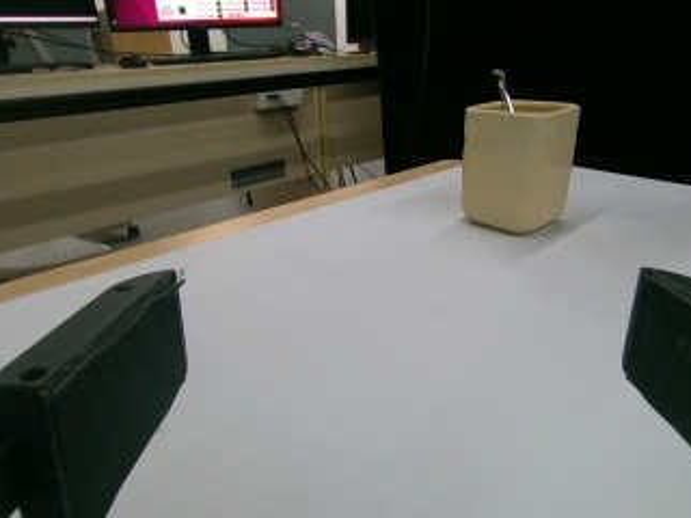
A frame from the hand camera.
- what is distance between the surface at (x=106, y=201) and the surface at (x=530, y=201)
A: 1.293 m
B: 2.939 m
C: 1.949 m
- A
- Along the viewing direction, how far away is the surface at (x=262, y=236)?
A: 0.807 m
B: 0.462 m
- B
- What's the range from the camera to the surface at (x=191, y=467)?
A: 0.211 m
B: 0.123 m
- A
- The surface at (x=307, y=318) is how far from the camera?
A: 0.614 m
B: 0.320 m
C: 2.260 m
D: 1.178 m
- B
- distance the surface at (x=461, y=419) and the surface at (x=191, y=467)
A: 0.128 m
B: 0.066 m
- A
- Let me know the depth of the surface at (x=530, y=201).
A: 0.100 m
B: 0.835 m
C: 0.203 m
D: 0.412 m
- D
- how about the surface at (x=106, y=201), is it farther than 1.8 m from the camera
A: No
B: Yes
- A
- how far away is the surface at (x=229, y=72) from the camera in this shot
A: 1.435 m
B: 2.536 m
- A
